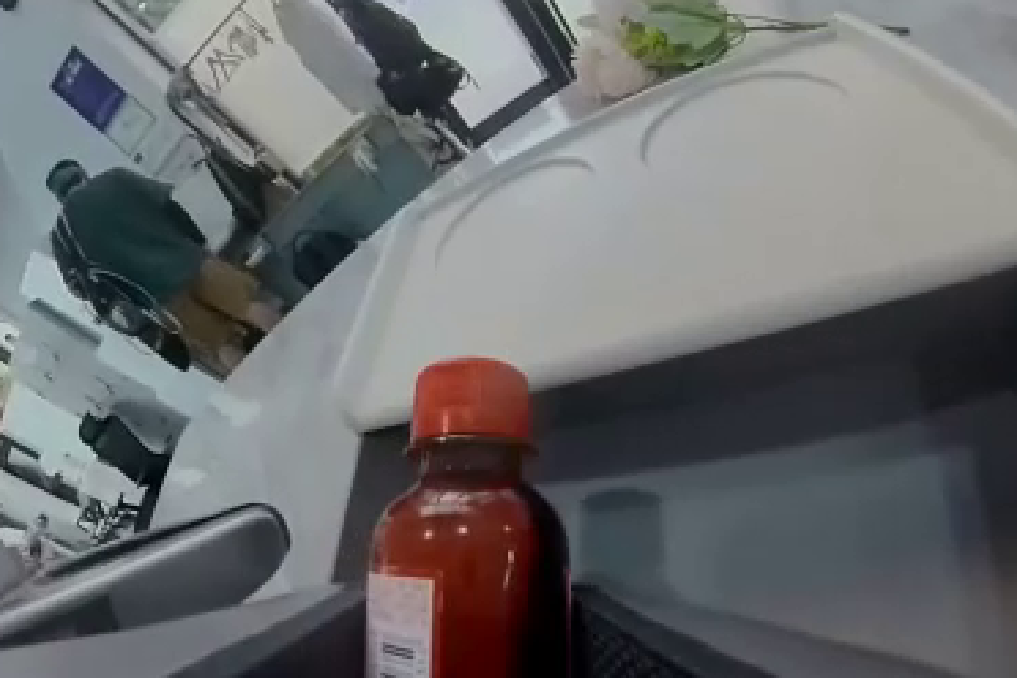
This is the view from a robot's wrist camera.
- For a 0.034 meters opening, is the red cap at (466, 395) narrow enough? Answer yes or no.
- yes
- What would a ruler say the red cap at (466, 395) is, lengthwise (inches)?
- Roughly 1.0 inches at its longest.
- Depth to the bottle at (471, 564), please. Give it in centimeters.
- About 7.6 centimeters from the camera.
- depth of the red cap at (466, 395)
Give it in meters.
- Close to 0.086 meters.
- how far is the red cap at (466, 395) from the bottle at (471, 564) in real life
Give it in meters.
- The distance is about 0.034 meters.
